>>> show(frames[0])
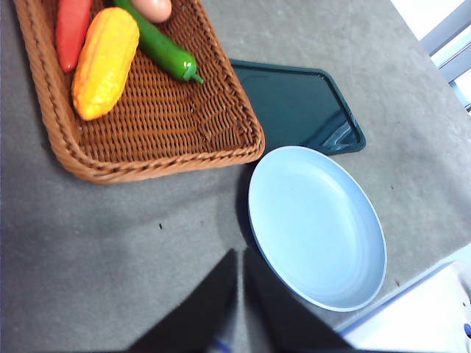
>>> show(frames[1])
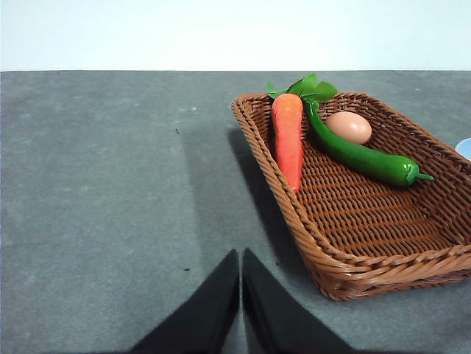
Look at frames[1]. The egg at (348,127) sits 41.0 cm from the camera.
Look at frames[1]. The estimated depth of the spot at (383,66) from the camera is 81.7 cm.
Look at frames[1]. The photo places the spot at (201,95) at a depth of 60.0 cm.
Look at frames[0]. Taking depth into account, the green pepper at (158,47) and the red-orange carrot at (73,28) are 8.6 cm apart.
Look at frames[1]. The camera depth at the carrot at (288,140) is 36.4 cm.
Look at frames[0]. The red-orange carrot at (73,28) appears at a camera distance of 32.5 cm.
